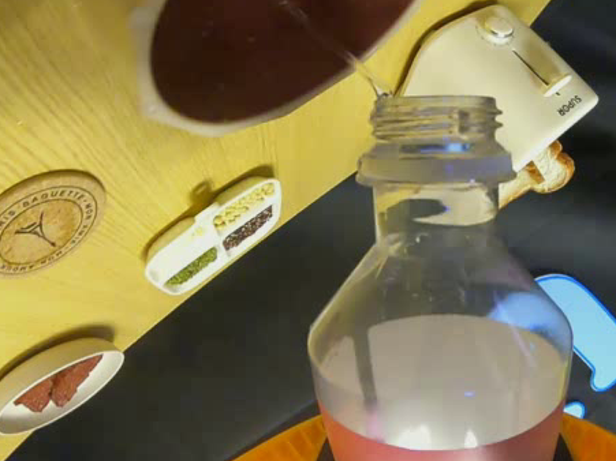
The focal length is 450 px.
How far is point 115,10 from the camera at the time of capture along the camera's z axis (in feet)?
0.55

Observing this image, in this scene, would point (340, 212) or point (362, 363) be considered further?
point (340, 212)

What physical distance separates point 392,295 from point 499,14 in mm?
462

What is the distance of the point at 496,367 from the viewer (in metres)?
0.08

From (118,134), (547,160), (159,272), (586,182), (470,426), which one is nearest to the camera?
(470,426)

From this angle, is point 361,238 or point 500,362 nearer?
point 500,362

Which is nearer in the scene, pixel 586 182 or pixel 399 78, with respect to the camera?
pixel 399 78

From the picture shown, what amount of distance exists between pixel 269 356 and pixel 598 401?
0.62 meters

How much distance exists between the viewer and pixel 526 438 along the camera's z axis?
80mm

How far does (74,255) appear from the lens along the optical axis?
0.28 m

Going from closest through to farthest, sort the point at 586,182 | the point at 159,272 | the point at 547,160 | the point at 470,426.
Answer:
1. the point at 470,426
2. the point at 159,272
3. the point at 547,160
4. the point at 586,182

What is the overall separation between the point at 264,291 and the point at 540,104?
20.57 inches

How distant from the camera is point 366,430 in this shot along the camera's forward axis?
8.9 cm

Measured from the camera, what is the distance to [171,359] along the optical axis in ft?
2.29

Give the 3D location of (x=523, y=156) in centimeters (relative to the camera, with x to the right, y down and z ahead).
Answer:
(20.8, -8.6, 39.8)

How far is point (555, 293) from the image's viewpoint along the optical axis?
72.1cm

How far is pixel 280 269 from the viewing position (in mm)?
734

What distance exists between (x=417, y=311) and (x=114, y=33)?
0.19 meters

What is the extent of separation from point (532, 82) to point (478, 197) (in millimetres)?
376

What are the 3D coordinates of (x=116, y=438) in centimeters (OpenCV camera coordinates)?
(-37.4, 40.0, 66.2)

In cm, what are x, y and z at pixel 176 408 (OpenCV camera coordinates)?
(-24.1, 32.7, 67.5)

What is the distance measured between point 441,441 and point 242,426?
2.231 feet

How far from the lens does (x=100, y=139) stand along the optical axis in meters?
0.23
